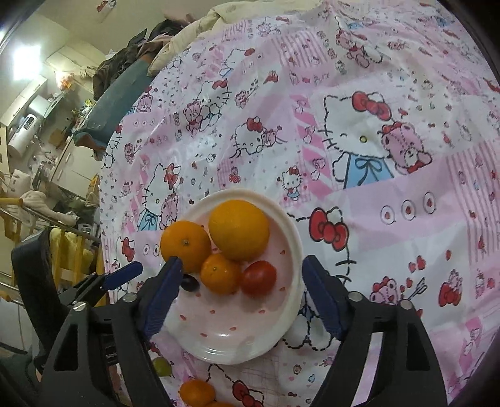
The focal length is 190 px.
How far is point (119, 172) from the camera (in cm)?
40.8
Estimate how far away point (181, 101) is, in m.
0.354
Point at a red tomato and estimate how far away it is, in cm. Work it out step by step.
Position in the image: (259, 276)
Edge pixels: (242, 275), (275, 282)
Apparent size = sqrt((275 - 242)**2 + (282 - 275)**2) = 34 px
Actual size ~ 3.1 cm
Distance from the camera = focal length * actual size / apparent size = 190 * 3.1 / 34 = 17.3 cm
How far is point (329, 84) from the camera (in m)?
0.211
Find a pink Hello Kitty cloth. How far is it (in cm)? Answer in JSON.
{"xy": [362, 119], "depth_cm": 17.0}
